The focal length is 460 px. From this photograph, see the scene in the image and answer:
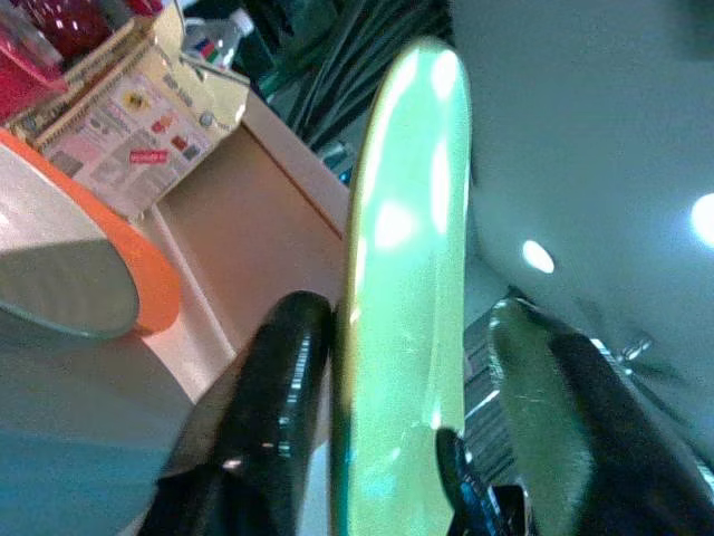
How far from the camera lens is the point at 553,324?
0.274 feet

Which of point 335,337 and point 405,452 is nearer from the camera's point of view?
point 335,337

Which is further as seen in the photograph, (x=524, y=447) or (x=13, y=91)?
(x=13, y=91)

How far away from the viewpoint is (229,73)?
0.515 m

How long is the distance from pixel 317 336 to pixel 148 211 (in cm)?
53.6

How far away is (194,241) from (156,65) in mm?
188

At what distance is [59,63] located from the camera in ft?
1.422

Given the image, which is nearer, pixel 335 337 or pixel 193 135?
pixel 335 337

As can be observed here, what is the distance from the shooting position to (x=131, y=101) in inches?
17.09

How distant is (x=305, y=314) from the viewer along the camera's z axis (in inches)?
3.24

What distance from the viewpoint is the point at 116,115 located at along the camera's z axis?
43.4 centimetres

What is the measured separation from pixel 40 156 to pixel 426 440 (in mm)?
431

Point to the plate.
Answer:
(401, 279)

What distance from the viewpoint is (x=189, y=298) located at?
483mm

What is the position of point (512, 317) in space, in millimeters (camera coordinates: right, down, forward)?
(32, 10, 96)

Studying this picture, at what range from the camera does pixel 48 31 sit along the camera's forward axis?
1.376 feet

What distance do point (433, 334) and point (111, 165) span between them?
1.440 ft

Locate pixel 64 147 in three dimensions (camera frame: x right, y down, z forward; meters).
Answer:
(-0.282, -0.115, 0.425)
